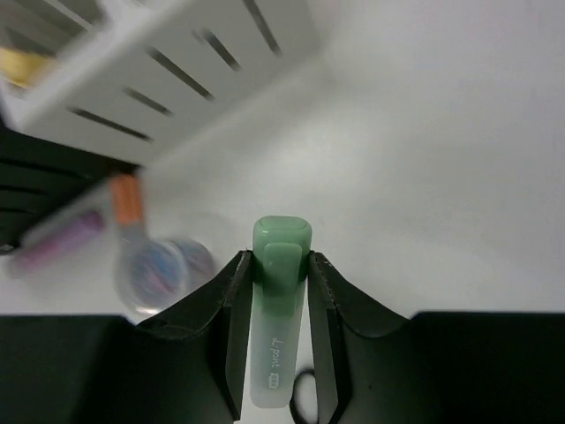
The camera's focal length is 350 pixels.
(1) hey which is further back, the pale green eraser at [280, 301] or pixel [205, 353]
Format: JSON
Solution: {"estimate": "pale green eraser at [280, 301]"}
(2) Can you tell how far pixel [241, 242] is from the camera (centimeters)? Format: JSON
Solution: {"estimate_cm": 30.4}
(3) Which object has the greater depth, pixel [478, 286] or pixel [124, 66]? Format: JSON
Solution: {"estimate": "pixel [478, 286]"}
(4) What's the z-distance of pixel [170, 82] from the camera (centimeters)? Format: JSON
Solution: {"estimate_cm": 22.2}
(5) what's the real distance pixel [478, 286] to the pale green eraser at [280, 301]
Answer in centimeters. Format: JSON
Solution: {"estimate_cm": 18.0}
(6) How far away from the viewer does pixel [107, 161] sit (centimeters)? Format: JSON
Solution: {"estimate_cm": 28.9}
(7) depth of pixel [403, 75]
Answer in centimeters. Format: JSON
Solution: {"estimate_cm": 28.0}
